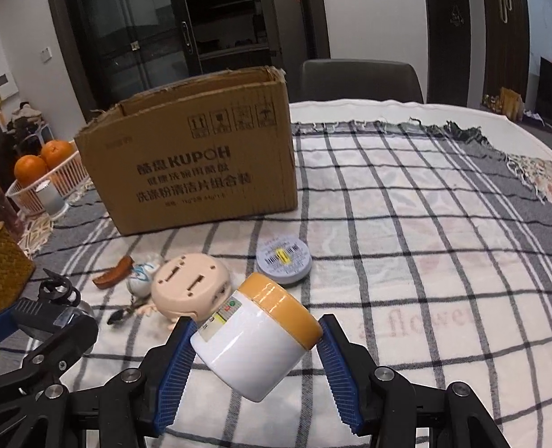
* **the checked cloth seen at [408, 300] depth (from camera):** 21.5 cm
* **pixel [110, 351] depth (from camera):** 20.0 cm
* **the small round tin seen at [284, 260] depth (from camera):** 24.2 cm
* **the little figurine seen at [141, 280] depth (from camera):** 23.5 cm
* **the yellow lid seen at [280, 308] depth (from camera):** 9.1 cm
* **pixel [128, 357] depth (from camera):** 19.5 cm
